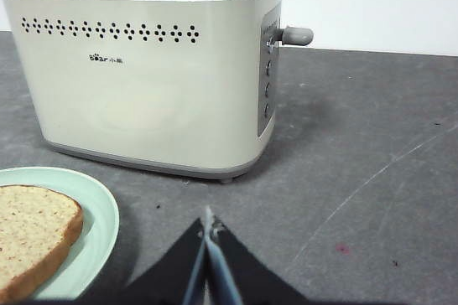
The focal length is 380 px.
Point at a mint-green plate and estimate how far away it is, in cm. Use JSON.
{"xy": [90, 251], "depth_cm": 29.1}
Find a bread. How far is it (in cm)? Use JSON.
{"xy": [2, 243], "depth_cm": 27.9}
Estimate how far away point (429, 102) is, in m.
0.51
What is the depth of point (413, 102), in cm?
50.8
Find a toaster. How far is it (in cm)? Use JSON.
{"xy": [149, 66], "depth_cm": 31.3}
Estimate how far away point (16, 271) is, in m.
0.26
